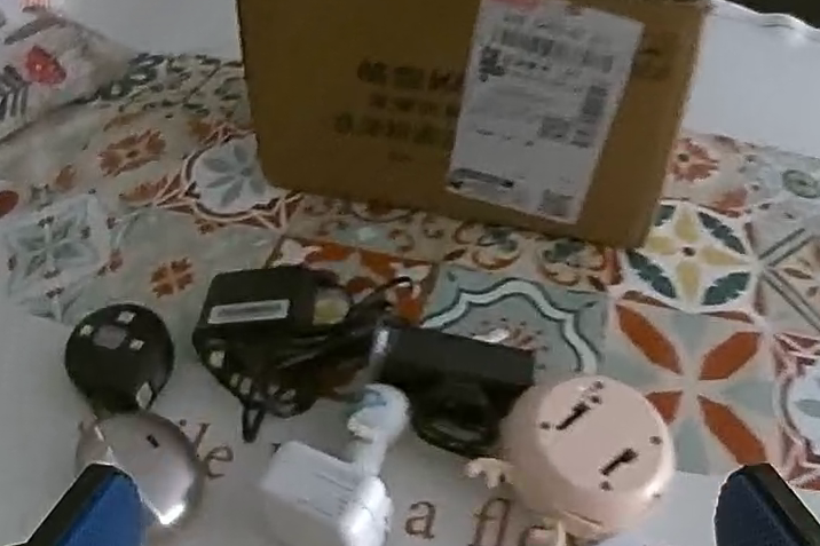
Prompt: What are the camera-frame x, y, z coordinates of the white paper slip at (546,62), in cm? The axes are x right, y down, z forward.
Response: 5.6, -9.8, 31.9

